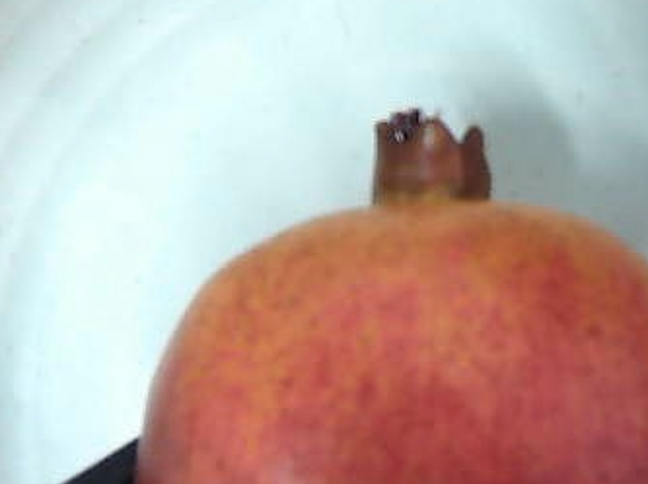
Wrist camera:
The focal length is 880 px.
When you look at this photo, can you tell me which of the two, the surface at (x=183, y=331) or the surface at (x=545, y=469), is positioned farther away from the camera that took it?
surface at (x=183, y=331)
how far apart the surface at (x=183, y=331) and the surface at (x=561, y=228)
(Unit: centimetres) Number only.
4.3
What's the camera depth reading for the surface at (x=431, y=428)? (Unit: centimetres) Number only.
8.0
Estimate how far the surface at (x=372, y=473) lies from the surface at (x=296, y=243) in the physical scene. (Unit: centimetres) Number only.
2.8
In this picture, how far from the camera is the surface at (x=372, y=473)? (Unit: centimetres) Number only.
8.0
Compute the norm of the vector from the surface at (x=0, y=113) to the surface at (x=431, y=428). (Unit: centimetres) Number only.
11.1
